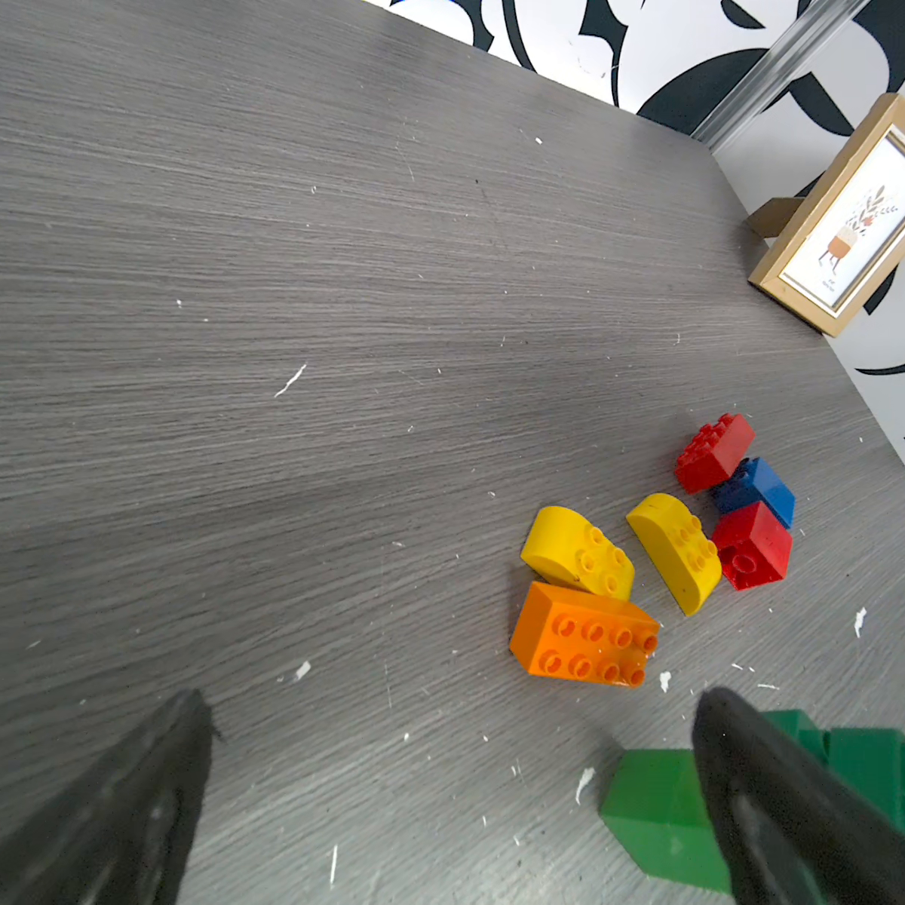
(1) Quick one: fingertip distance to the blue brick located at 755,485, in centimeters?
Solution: 31.8 centimeters
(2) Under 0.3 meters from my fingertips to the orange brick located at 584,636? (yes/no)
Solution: yes
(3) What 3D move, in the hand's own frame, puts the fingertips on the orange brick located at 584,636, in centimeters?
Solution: right: 6.0 centimeters, down: 8.3 centimeters, forward: 9.6 centimeters
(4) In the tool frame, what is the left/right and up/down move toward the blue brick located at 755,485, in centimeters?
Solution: right: 20.6 centimeters, down: 9.2 centimeters
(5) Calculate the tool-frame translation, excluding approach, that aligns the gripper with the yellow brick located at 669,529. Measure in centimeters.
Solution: right: 13.0 centimeters, down: 9.0 centimeters
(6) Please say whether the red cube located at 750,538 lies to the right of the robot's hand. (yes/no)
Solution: yes
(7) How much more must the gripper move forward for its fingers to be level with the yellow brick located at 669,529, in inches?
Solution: 6.9 inches
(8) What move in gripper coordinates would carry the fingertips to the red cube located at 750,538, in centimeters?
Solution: right: 18.6 centimeters, down: 10.4 centimeters, forward: 18.6 centimeters
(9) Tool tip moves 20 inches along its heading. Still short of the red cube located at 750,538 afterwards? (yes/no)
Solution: no
